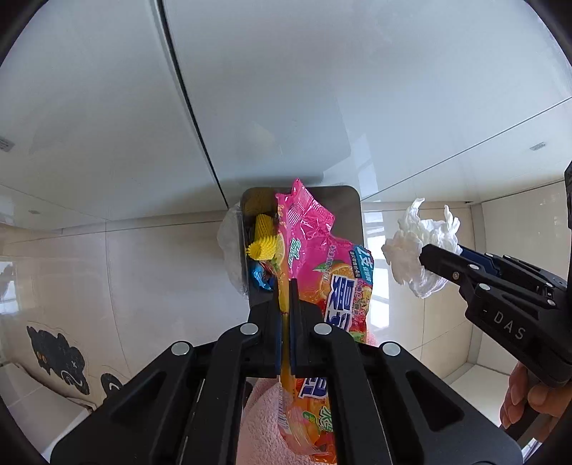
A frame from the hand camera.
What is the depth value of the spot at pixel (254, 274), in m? 0.405 metres.
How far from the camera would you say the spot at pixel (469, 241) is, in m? 0.829 metres.
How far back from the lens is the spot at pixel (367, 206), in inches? 28.0 inches.
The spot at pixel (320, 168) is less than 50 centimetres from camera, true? Yep.
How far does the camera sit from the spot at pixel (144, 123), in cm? 14.9 centimetres.
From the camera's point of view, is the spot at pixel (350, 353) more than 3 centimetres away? Yep.
